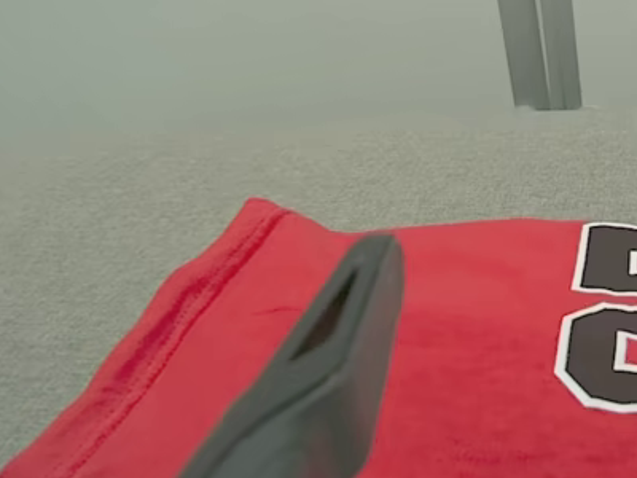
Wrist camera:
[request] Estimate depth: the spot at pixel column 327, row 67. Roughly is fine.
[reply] ~0.90 m
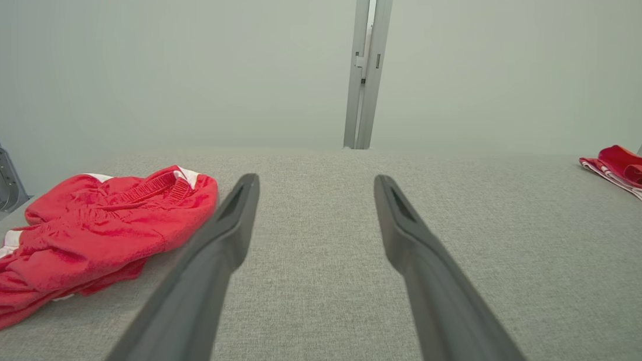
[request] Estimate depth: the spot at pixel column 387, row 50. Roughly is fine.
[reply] ~0.72 m
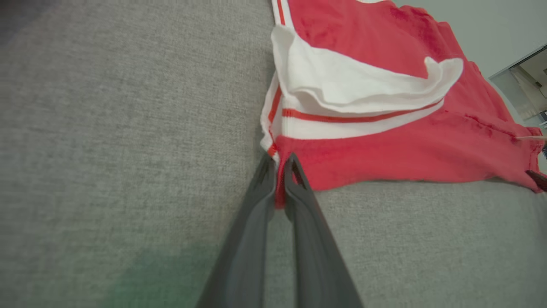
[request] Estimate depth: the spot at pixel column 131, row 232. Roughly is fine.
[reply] ~0.08 m
